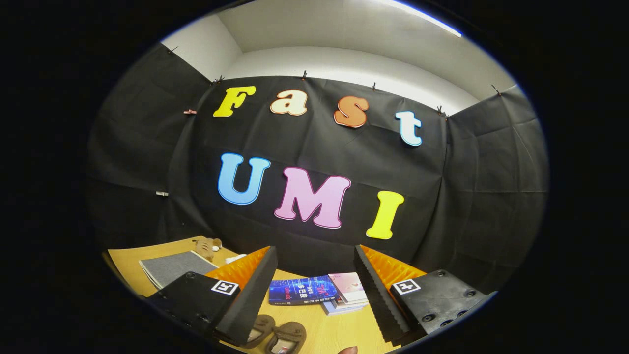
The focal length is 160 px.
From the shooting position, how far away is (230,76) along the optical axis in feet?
3.432

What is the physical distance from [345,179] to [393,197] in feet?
0.988

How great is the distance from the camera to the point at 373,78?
97.1 cm

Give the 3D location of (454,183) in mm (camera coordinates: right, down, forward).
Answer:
(862, -2, 755)

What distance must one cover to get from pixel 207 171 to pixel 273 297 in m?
0.945

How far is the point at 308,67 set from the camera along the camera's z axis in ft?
3.277

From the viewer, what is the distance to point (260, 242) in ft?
2.738

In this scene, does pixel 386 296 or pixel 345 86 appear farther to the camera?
pixel 345 86

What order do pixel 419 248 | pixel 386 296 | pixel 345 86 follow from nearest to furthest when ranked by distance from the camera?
pixel 386 296 < pixel 419 248 < pixel 345 86

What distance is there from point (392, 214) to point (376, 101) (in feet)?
2.722

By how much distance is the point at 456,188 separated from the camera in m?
0.732

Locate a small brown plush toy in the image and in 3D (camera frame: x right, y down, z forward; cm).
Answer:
[209,246], at (-60.3, 39.6, 67.3)

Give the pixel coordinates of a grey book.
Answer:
(172, 268)

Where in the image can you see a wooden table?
(339, 329)

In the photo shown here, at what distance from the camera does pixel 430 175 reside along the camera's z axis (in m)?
0.841

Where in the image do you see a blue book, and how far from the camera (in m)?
[300,290], 0.506 m

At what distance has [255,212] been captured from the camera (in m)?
0.853

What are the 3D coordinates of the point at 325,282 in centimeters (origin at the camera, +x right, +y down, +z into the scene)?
(2.9, 48.0, 56.0)

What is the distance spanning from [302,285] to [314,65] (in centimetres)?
168.4

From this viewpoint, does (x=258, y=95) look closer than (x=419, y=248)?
No

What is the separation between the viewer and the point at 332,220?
2.726 ft
